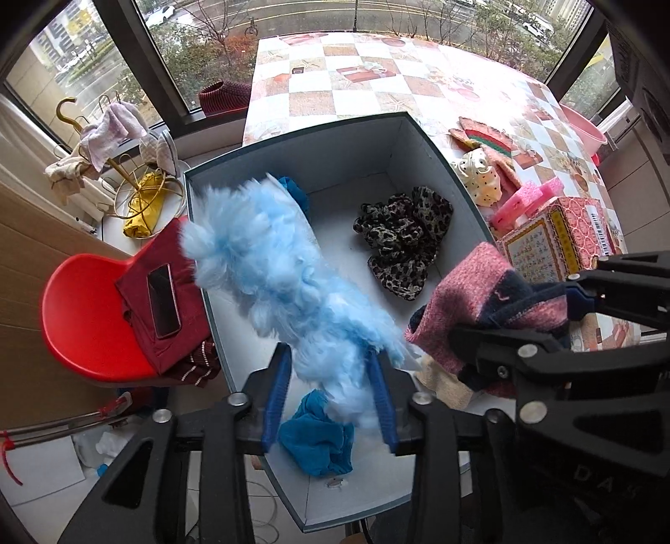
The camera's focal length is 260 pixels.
Where in the image do you see any box, and how far from the camera (in inches)? Answer: <355, 151>, 8.9 inches
Which is nearer to the camera, would you say: the surface at <392, 208> or the surface at <109, 273>? Answer: surface at <392, 208>
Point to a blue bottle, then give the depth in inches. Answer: Can't see any blue bottle
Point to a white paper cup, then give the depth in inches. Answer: Not in the image
